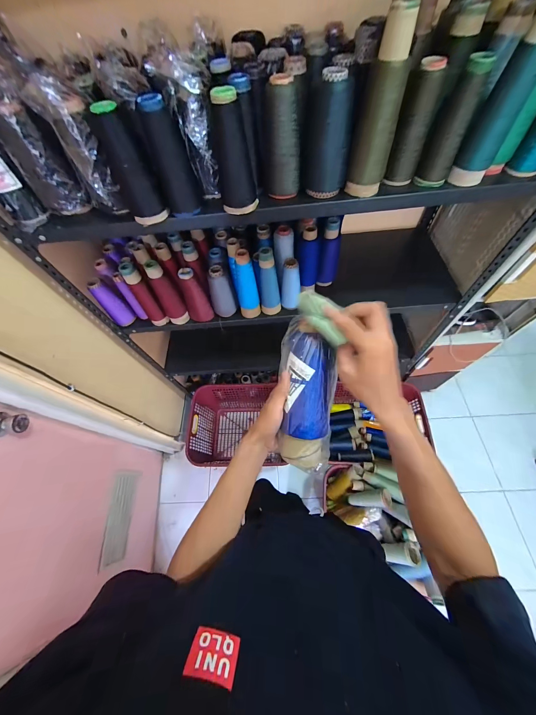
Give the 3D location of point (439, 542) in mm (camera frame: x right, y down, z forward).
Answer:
(226, 243, 328)

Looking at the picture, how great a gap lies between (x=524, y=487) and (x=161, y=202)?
1925 millimetres

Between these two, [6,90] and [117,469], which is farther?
[117,469]

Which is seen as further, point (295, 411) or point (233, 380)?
point (233, 380)

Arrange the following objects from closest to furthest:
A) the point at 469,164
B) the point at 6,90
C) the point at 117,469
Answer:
the point at 6,90 < the point at 469,164 < the point at 117,469

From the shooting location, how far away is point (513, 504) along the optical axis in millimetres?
1230

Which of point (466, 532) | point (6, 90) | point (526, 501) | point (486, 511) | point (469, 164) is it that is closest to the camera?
point (466, 532)

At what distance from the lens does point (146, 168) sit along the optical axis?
462mm

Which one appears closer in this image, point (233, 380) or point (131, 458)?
point (131, 458)

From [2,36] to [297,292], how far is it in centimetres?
83.0

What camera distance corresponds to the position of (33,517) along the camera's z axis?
740mm

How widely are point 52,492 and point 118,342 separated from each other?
20.79 inches

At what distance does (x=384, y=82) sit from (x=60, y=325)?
2.937ft

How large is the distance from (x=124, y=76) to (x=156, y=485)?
152.9 cm

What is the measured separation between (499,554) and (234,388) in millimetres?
1637

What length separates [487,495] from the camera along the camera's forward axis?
1.353 metres

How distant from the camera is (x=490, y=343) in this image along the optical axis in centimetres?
103.7

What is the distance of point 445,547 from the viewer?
1.060 ft

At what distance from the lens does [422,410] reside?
123.5 centimetres

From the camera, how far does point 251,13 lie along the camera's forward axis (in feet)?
1.886

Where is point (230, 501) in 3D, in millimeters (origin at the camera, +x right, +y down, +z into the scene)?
(-60, 231, 399)

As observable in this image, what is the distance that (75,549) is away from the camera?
2.797ft

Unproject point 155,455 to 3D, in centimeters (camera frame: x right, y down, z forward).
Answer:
(-61.0, 53.4, 135.5)
